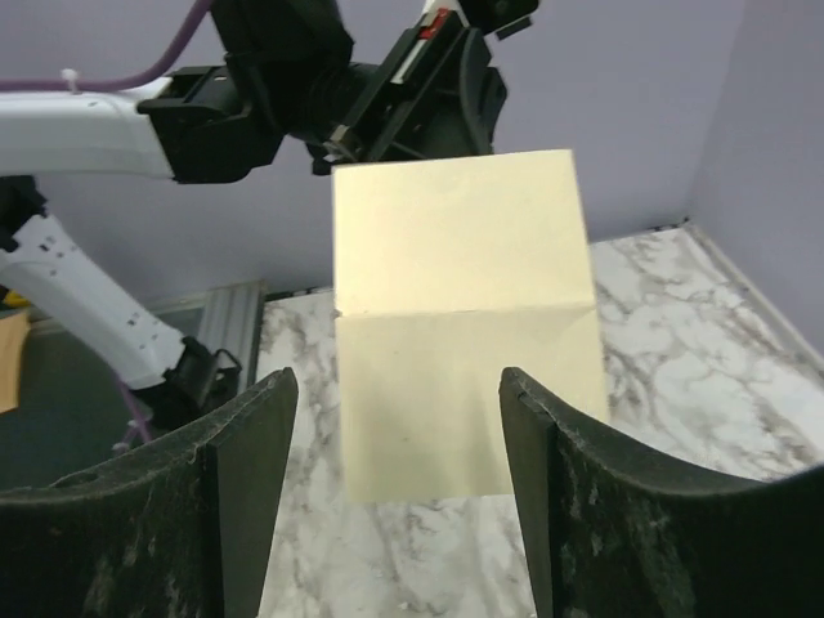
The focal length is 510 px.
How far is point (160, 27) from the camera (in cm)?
57.6
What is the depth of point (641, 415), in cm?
60.8
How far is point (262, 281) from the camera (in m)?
0.87
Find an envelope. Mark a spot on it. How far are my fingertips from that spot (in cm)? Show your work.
Where the fingertips would meet: at (396, 378), depth ≈ 14.9 cm
Envelope: at (439, 325), depth ≈ 20.0 cm
Forward = object depth − fingertip depth = 20.0 − 14.9 = 5.1 cm
Right of the fingertips ≈ 1.5 cm
Down from the fingertips ≈ -1.5 cm
Distance = √(forward² + right² + down²) = √(5.1² + 1.5² + (-1.5)²) = 5.5 cm
